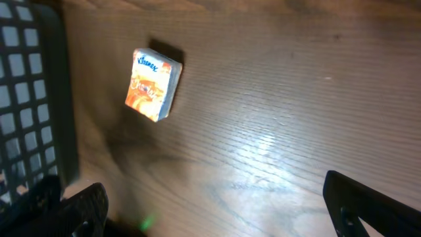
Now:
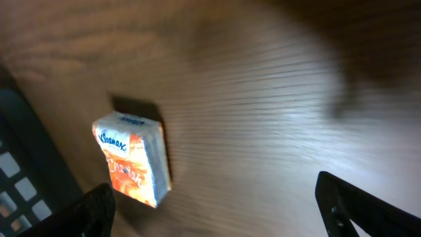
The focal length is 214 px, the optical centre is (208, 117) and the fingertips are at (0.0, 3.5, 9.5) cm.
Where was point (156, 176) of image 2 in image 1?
[167, 99]
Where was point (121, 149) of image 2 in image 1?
[153, 70]
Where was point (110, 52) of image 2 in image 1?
[166, 7]
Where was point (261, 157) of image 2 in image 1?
[240, 101]
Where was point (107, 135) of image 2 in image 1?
[146, 58]
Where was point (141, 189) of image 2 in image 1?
[153, 104]
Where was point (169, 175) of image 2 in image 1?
[171, 105]
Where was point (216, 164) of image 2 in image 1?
[208, 102]
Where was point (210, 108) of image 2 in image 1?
[219, 62]
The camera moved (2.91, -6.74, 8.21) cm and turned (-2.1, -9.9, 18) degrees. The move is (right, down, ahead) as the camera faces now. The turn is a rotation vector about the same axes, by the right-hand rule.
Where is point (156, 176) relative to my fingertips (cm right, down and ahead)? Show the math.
Same point in image 1: (167, 99)
Lens distortion: small
Without the rotation = (167, 99) rotated by (2.1, 9.9, -18) degrees = (199, 99)
Disparity in y = 99 - 176 = -77 px
Pixels from centre = 99 - 117 = -18 px
Depth = (focal length * move down - pixels from centre * move ahead) / disparity = (214 * (-6.74) - (-18) * 8.21) / (-77) = (-1442.36 - (-147.78)) / (-77) = -1294.58 / (-77) = 16.8 cm
Right of the camera = (x - centre x) * depth / focal length = (156 - 208) * 16.8 / 214 = -4.1 cm
Down from the camera = (y - centre y) * depth / focal length = (176 - 117) * 16.8 / 214 = 4.6 cm
Offset = (right, down, depth) - fingertips = (-4.1, 4.6, 16.8) - (0.0, 3.5, 9.5) = (-4.1, 1.1, 7.3) cm
Would closing now pinch that exact spot? no
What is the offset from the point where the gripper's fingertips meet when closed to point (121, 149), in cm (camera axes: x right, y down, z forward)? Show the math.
Same point in image 1: (153, 70)
Lens distortion: small
Without the rotation = (153, 70) rotated by (2.1, 9.9, -18) degrees = (178, 77)
Disparity in y = 77 - 149 = -72 px
Pixels from centre = 77 - 117 = -40 px
Depth = (focal length * move down - pixels from centre * move ahead) / disparity = (214 * (-6.74) - (-40) * 8.21) / (-72) = (-1442.36 - (-328.4)) / (-72) = -1113.96 / (-72) = 15.5 cm
Right of the camera = (x - centre x) * depth / focal length = (121 - 208) * 15.5 / 214 = -6.3 cm
Down from the camera = (y - centre y) * depth / focal length = (149 - 117) * 15.5 / 214 = 2.3 cm
Offset = (right, down, depth) - fingertips = (-6.3, 2.3, 15.5) - (0.0, 3.5, 9.5) = (-6.3, -1.2, 6.0) cm
Would closing now pinch that exact spot? no
